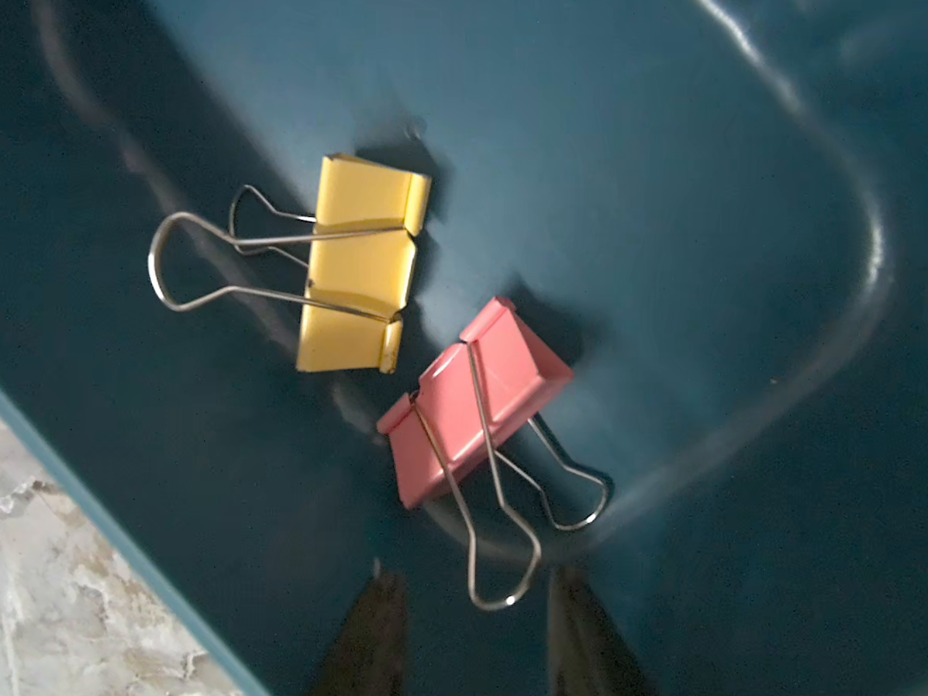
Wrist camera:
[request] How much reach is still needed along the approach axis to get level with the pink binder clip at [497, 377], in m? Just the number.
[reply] 0.043
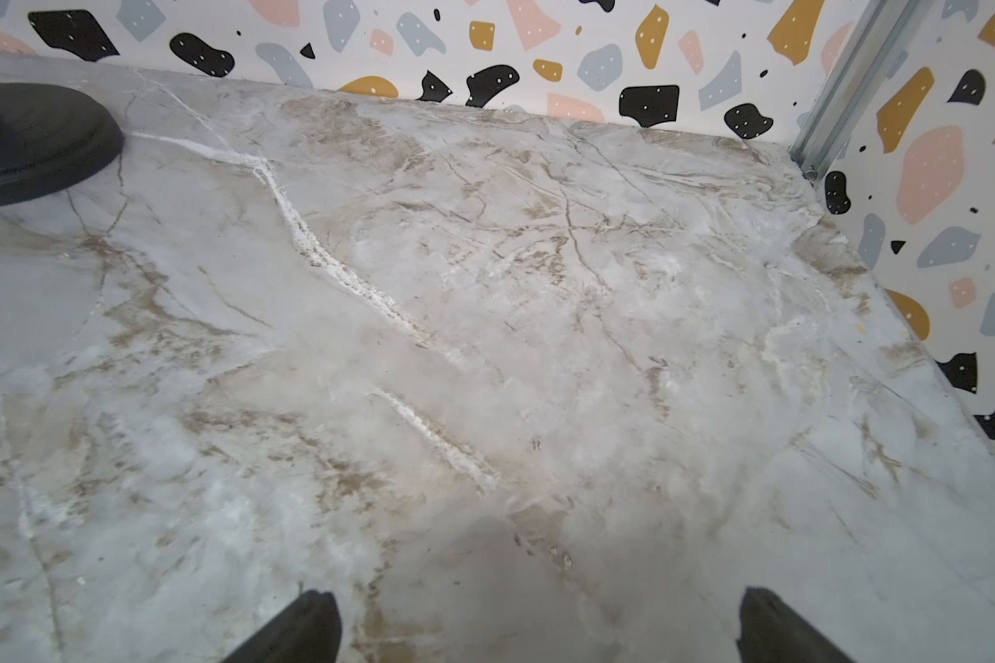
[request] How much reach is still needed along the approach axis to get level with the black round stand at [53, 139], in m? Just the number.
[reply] 0.207
